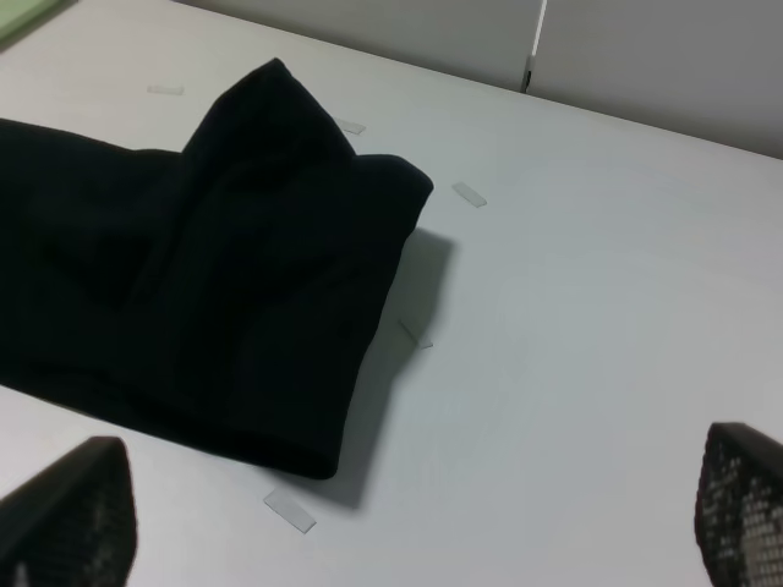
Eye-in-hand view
The approach-axis offset between the TCP and the shirt at (x=209, y=270) is 301 mm.
For the fingers to line up with the shirt at (x=209, y=270), the hand should shift 98 mm left.
